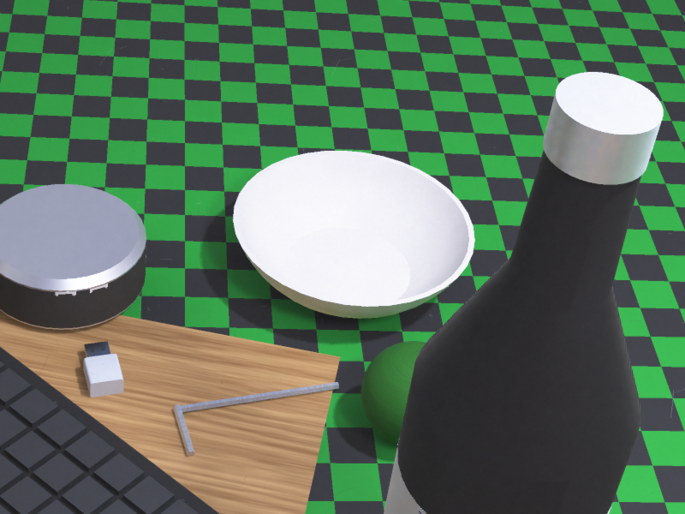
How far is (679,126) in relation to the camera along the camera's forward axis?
3.037ft

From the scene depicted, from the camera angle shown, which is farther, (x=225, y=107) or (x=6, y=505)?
(x=225, y=107)

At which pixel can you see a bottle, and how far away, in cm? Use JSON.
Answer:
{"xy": [540, 336], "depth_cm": 41.5}

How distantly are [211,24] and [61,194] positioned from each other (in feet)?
0.833

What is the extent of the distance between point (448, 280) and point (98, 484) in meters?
0.213

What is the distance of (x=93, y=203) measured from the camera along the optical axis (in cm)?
74.1

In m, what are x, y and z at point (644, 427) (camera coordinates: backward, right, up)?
(-0.711, 0.154, -0.087)

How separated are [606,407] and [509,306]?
45mm

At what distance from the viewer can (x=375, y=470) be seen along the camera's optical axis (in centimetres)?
66.9

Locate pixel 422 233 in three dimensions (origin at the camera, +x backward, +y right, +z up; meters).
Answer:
(-0.787, 0.045, 0.013)

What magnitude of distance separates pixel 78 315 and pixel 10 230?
5.8 centimetres

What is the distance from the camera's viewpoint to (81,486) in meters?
0.620

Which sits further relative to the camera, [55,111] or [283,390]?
[55,111]

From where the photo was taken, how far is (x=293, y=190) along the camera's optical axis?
792 mm

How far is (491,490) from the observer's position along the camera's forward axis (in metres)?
0.435

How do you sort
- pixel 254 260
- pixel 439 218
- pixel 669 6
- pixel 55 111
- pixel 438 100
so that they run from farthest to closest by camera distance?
pixel 669 6, pixel 438 100, pixel 55 111, pixel 439 218, pixel 254 260

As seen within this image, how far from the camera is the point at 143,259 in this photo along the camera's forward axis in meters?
0.727

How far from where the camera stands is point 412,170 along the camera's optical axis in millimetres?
794

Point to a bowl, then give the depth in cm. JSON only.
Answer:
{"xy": [353, 232], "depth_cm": 79.7}
